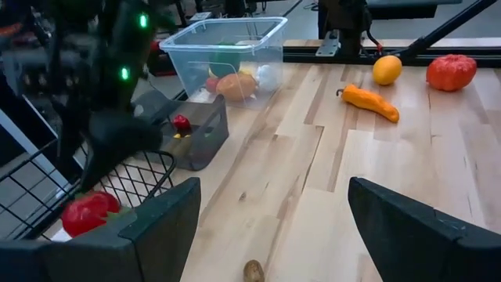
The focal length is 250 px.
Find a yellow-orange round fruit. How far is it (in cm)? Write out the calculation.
Pixel: (387, 67)
Opposite edges: (373, 70), (401, 70)
Apparent size = 401 − 373 = 28 px
Real size ≈ 5.7 cm
Depth = focal length × real size / apparent size = 250 × 5.7 / 28 = 50.9 cm
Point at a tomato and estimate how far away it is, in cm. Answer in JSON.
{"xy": [86, 211], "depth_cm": 32.9}
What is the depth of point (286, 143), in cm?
46.7
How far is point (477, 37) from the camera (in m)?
0.662
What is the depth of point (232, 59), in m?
0.498
